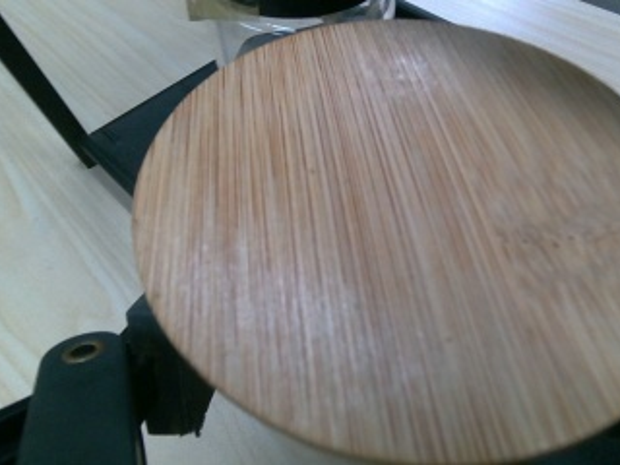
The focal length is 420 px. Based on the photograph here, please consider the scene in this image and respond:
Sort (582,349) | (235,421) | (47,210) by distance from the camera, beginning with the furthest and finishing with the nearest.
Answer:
(47,210) → (235,421) → (582,349)

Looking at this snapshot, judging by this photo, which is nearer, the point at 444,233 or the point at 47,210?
the point at 444,233

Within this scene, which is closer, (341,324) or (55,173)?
(341,324)

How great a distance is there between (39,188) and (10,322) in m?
0.071

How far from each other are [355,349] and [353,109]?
0.044 metres

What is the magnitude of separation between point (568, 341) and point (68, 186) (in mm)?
227

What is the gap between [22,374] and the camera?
0.165 metres

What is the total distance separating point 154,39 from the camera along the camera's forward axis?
0.282m

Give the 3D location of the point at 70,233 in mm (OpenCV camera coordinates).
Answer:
(-109, 0, 199)

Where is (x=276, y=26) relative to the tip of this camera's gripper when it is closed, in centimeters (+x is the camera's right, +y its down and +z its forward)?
(-2.6, -6.2, 0.3)

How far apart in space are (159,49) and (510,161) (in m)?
0.268

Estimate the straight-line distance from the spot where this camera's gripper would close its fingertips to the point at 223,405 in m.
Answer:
0.083

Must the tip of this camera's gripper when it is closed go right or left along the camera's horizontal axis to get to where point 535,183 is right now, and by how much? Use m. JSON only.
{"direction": "right", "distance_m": 0.018}

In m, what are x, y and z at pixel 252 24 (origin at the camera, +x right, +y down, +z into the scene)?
(-0.015, -0.057, 0.116)

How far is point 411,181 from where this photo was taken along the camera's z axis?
0.213 ft

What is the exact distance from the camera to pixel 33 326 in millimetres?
175

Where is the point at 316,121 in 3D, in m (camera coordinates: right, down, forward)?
(0.001, -0.020, 0.074)

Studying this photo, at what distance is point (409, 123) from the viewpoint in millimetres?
72

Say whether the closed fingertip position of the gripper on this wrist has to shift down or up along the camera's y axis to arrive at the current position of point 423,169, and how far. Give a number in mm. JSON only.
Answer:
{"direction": "up", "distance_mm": 16}

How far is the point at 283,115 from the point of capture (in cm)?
7.6

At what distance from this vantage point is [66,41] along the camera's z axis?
28.7 centimetres

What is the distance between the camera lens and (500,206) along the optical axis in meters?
0.061

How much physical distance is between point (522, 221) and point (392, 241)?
0.019 meters

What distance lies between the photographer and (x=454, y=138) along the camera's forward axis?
6.9 centimetres

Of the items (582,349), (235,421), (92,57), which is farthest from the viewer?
(92,57)

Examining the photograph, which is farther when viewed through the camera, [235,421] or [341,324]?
[235,421]

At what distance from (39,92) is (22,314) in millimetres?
93
